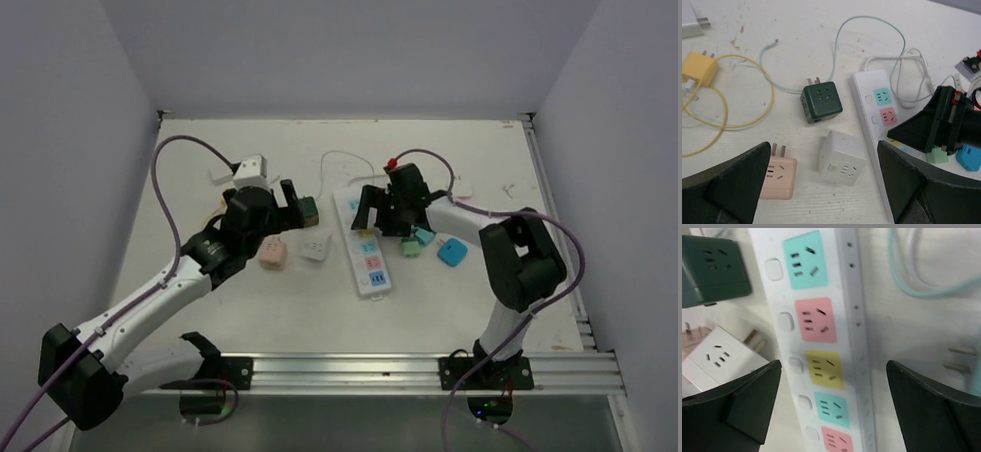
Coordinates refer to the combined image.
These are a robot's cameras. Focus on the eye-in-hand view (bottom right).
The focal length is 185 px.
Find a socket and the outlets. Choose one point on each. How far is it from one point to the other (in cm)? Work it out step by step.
Socket: at (855, 298), depth ≈ 13.1 cm
Outlets: at (818, 319), depth ≈ 13.7 cm
Offset across the image ≈ 3.1 cm
Depth offset = 13.7 - 13.1 = 0.6 cm
Distance = √(offset across the image² + depth offset²) = √(3.1² + 0.6²) = 3.2 cm
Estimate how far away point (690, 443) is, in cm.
6.1
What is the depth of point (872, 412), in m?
0.180
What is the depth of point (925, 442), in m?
0.086
